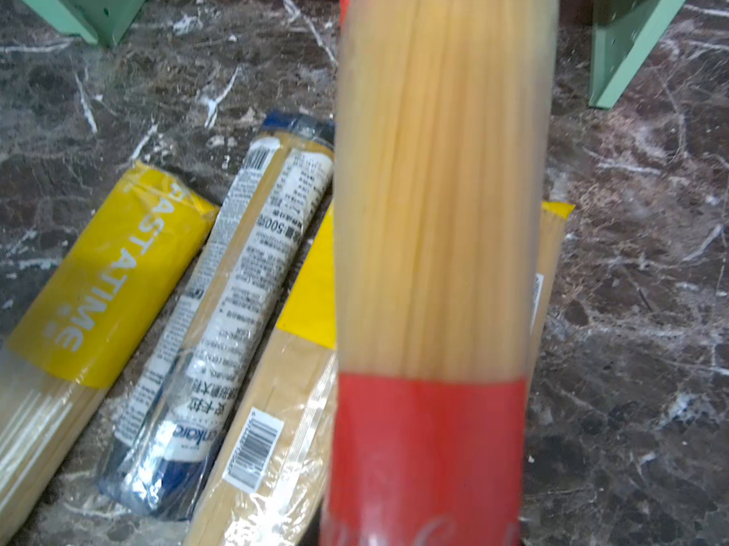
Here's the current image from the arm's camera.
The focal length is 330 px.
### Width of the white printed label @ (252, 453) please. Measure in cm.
A gripper closing on the white printed label @ (252, 453) needs an opening of about 2.3 cm.

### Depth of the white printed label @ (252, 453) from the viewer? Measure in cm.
The range from the camera to the white printed label @ (252, 453) is 19.3 cm.

